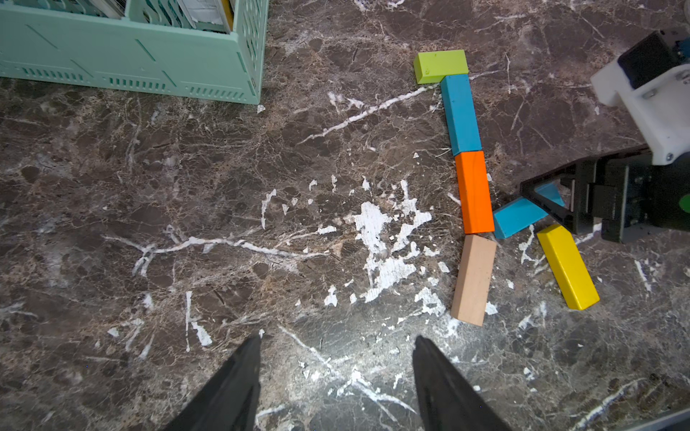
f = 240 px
1. so is the teal body block located at (461, 119) left of the tool tip or what
Answer yes or no.
No
2. Tell me the sideways distance I'd have to cover to line up with the lime-green block located at (437, 65). [mm]
120 mm right
3. In the approach direction, what's the distance between the fingertips and the teal body block located at (461, 119)? [mm]
Roughly 239 mm
4. How far to the side of the end effector does the orange block located at (473, 183) lie? [mm]
157 mm right
5. Which direction along the image's vertical axis must the gripper shift to point at the teal body block located at (461, 119)?
Up
6. Which way, up or down in its own camera frame, should the end effector shift to point directly at the lime-green block located at (437, 65)?
Up
7. How far is the orange block located at (473, 183) from where the picture was taken? [mm]
Roughly 278 mm
